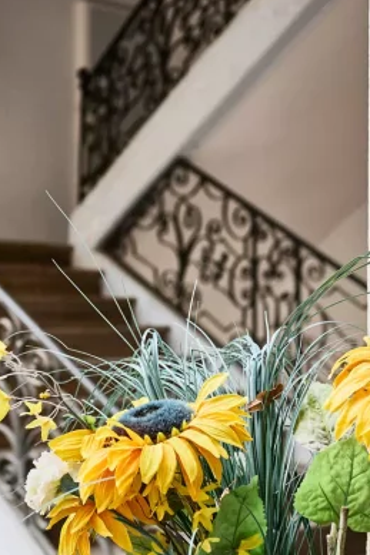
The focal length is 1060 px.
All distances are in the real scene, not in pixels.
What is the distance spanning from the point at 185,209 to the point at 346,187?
0.95 meters

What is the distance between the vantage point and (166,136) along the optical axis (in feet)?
19.0

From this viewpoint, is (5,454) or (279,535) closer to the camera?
(279,535)

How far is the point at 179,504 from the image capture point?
3.41 ft

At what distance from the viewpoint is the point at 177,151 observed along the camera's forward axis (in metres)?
5.74

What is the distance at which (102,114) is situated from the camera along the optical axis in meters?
6.54

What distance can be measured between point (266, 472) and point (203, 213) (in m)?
5.04

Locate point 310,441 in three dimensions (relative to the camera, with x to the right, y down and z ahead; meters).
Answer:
(0.13, 0.17, 1.08)

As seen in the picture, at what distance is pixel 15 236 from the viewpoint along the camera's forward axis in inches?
259

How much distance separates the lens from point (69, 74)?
6.88m

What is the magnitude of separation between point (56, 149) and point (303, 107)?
1.60 meters

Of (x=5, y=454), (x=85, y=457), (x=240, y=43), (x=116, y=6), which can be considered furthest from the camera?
(x=116, y=6)

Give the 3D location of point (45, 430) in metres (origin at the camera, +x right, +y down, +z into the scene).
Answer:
(-0.14, 0.15, 1.03)

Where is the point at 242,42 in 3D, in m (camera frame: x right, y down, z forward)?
(0.28, -1.14, 5.37)

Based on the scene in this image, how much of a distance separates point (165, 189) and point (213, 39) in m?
0.83

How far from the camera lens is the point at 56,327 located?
5211 mm

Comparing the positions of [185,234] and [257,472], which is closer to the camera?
[257,472]

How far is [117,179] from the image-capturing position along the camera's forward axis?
605cm

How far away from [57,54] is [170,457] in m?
6.19

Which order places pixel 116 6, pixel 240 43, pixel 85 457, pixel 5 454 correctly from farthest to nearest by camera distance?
pixel 116 6 → pixel 240 43 → pixel 5 454 → pixel 85 457

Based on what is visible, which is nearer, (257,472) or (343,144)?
(257,472)

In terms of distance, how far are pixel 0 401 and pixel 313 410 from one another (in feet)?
1.05

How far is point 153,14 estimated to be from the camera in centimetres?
620
